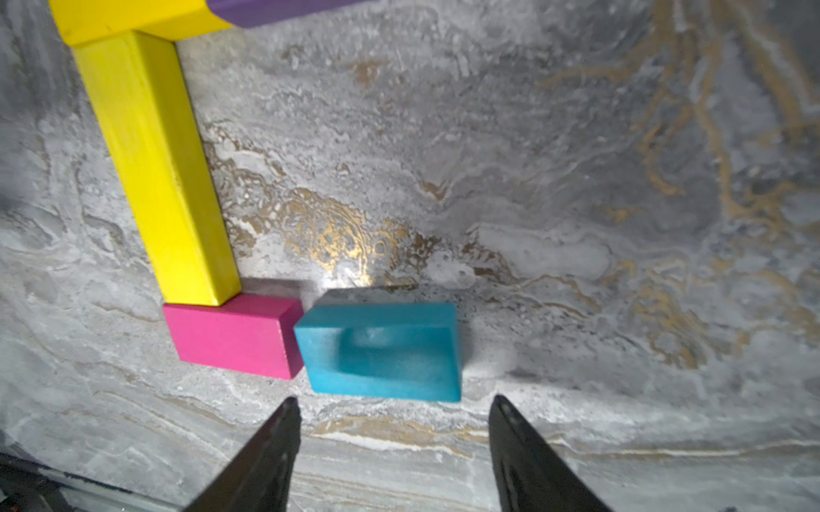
Quick one: the teal block @ (381, 350) or the magenta block @ (231, 334), which is farther out from the camera?
the magenta block

length the teal block @ (381, 350) please
In cm, please. Round it. Spell it out.
six centimetres

Tell me how far into the scene the desk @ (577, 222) sits, measured from the camera. In cm, please. Round it. Spell it out.
nine centimetres

